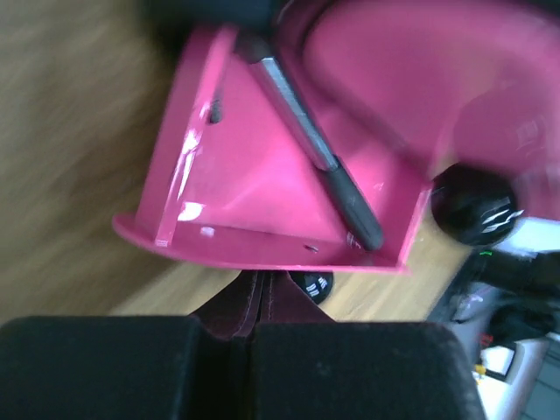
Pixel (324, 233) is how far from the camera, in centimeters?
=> The camera is 20.0 cm from pixel (324, 233).
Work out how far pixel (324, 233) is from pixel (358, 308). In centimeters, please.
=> My estimate is 13.6 cm.
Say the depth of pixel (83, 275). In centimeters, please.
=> About 12.4 cm from the camera.
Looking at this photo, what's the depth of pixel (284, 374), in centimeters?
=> It's roughly 3.0 cm from the lens.
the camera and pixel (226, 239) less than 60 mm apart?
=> No.
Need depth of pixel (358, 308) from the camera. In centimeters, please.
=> About 30.6 cm.
